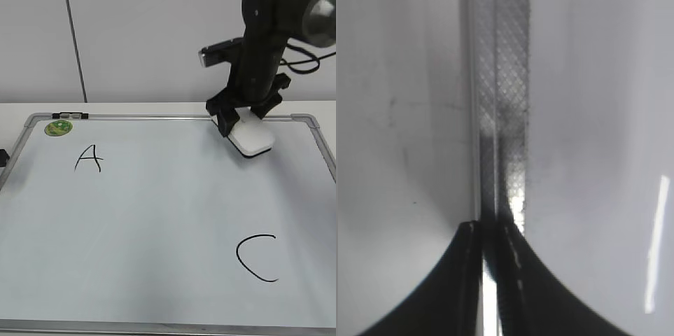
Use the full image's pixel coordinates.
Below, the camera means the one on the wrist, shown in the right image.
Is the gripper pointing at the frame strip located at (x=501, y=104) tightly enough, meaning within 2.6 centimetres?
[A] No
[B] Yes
[A]
